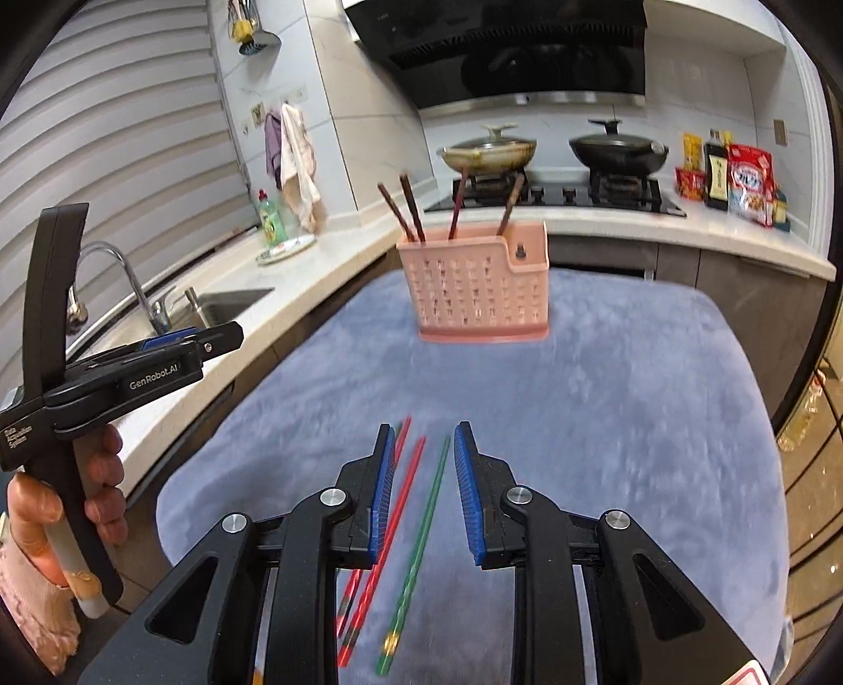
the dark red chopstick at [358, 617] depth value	0.189 metres
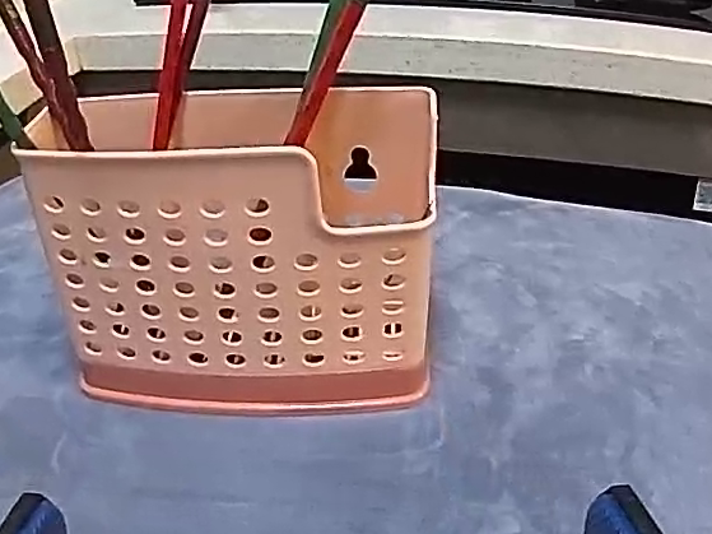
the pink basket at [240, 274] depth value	0.348 metres
